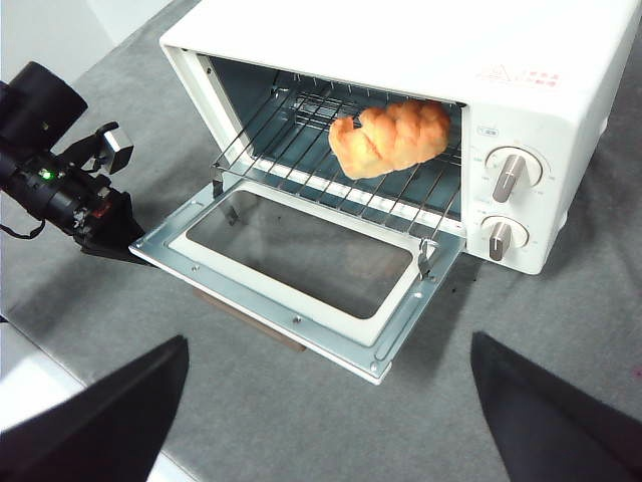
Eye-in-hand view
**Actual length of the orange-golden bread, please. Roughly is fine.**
4 in

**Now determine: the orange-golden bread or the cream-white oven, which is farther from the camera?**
the orange-golden bread

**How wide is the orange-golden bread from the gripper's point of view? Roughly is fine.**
2 in

